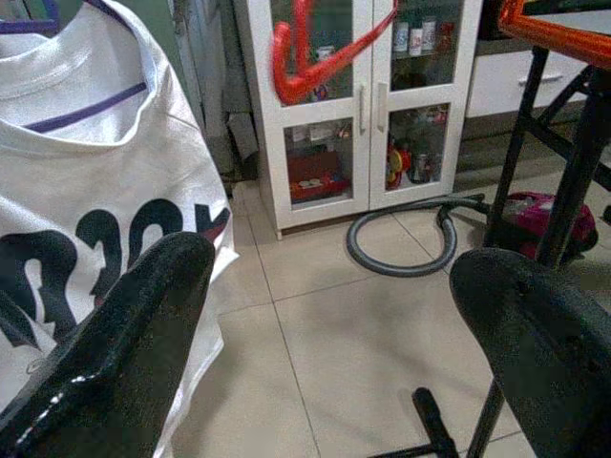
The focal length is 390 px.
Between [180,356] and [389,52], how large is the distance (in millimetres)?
1157

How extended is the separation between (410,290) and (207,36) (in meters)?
0.99

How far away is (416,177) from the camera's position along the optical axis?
1357mm

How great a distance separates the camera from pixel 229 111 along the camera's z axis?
1.27m

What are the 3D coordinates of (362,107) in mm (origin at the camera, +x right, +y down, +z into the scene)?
(167, -349, 1135)

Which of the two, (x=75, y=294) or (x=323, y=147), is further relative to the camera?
(x=323, y=147)

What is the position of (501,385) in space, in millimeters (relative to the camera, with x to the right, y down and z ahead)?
(44, 36, 87)

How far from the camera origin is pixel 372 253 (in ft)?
3.98

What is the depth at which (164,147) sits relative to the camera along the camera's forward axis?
1.137 feet

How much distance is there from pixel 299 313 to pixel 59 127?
0.82 m

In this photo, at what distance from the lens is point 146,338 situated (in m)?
0.07

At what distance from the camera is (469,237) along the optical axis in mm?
1245

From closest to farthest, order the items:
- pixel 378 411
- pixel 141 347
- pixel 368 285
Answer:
1. pixel 141 347
2. pixel 378 411
3. pixel 368 285

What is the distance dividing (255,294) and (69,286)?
0.80 m

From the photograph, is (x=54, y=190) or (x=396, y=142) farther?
(x=396, y=142)

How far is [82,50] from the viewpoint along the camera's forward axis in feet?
0.93

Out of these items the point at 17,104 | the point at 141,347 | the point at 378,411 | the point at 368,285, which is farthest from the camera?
the point at 368,285

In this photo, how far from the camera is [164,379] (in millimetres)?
74

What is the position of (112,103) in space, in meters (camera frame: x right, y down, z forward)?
(-0.154, -0.098, 0.306)

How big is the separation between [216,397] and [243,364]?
93 mm

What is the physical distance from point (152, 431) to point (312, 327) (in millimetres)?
936

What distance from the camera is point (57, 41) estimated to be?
10.58 inches

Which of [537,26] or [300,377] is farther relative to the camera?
[300,377]
